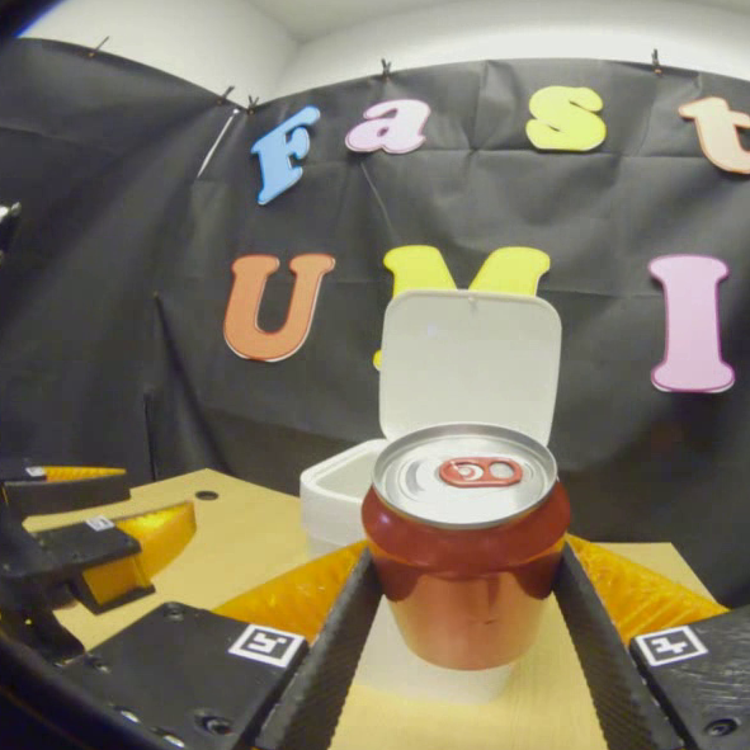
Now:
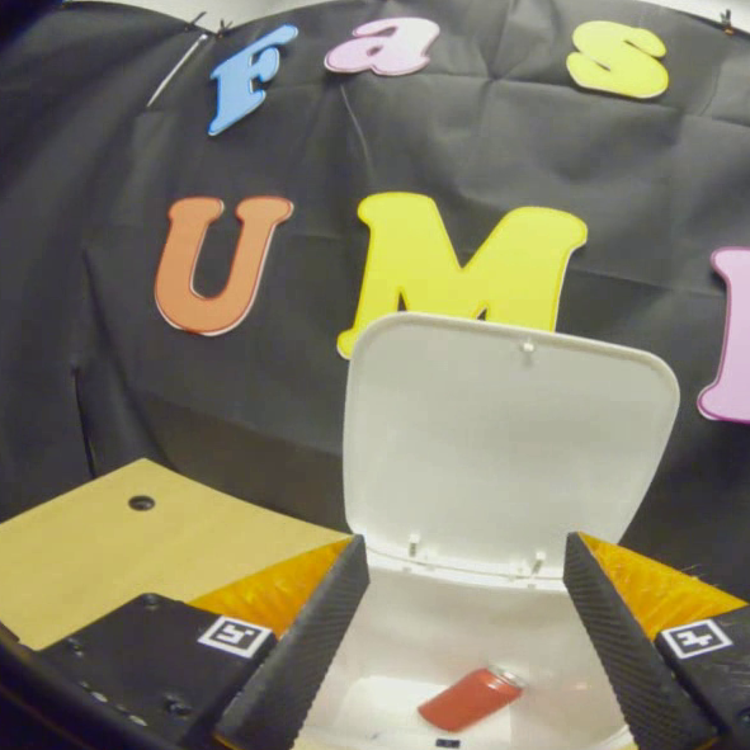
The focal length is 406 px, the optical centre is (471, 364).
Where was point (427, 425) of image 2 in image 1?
[424, 355]
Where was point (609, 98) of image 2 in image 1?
[561, 154]
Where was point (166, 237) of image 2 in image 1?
[232, 287]
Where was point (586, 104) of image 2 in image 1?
[544, 162]
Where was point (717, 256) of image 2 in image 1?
[654, 264]
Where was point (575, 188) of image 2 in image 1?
[540, 230]
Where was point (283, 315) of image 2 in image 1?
[332, 343]
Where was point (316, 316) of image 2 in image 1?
[357, 342]
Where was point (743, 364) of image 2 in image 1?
[686, 345]
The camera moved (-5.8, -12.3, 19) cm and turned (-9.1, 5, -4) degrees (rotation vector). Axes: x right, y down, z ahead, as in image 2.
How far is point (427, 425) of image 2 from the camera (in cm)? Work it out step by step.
Same point in image 1: (424, 355)
Lens distortion: too large to triangulate
Depth: about 22.7 cm
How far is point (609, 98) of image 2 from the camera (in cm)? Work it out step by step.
Same point in image 1: (561, 154)
Lens distortion: too large to triangulate
Depth: about 52.3 cm
